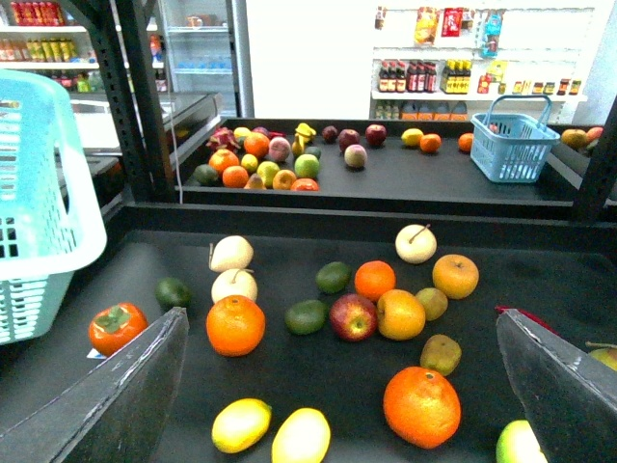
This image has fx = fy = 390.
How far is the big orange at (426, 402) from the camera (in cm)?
50.6
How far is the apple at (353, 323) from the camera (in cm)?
67.2
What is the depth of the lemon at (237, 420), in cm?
52.0
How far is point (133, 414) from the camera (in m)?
0.076
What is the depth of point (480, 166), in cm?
132.8
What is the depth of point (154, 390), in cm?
8.3
